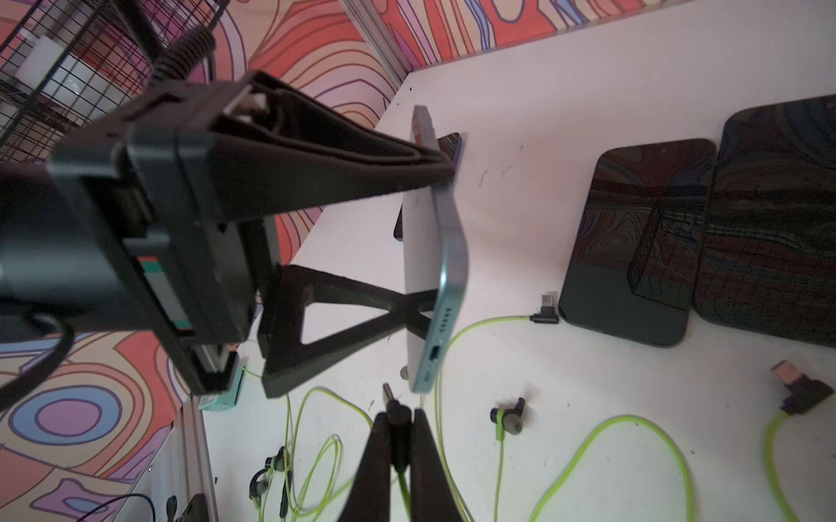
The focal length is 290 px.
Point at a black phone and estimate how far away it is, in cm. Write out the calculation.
Position in the image: (631, 274)
Endpoints: (617, 335), (662, 143)
Apparent span = √((662 - 617)² + (335 - 143)²) = 197 px
Actual span ≈ 15.4 cm
Depth = focal length × actual span / apparent span = 290 × 15.4 / 197 = 22.7 cm
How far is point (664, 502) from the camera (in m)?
0.158
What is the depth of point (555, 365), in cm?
21.7
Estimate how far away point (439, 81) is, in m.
0.511
